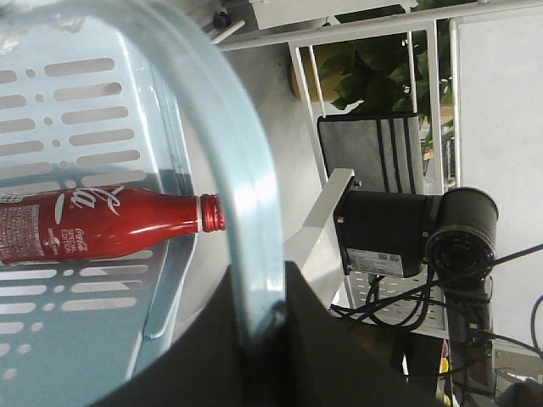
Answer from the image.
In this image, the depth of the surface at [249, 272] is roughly 3 in.
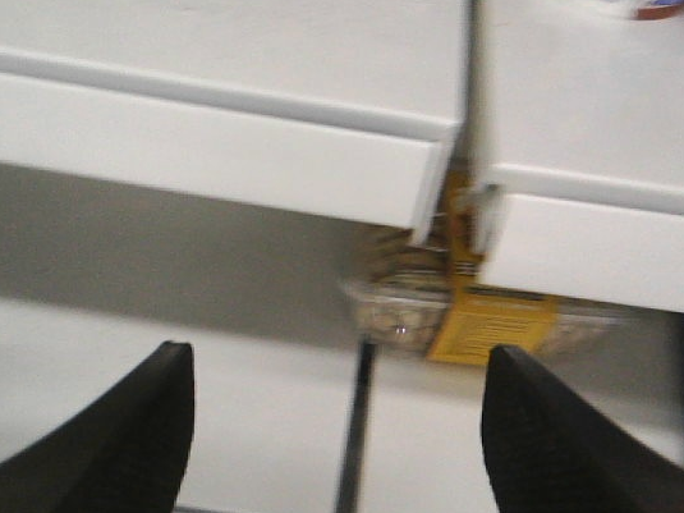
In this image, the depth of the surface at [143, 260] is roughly 22 in.
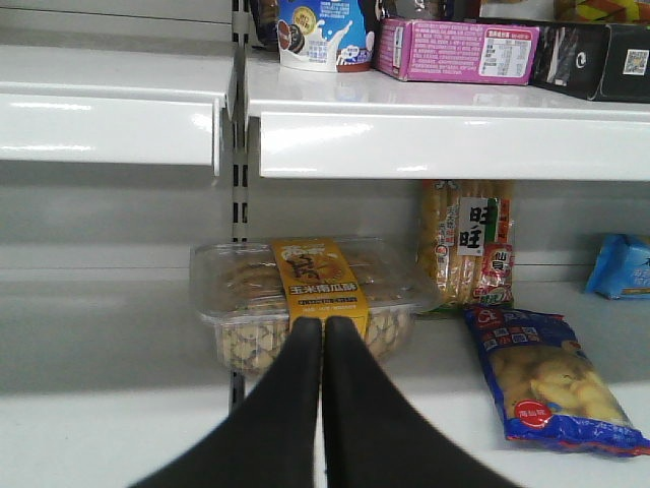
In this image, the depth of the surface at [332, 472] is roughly 3 in.
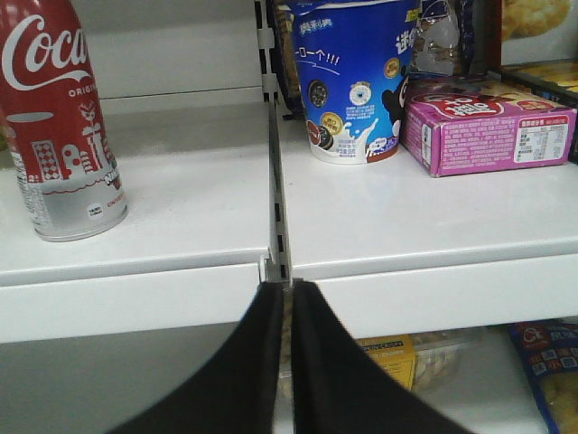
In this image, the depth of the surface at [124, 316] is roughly 9 in.
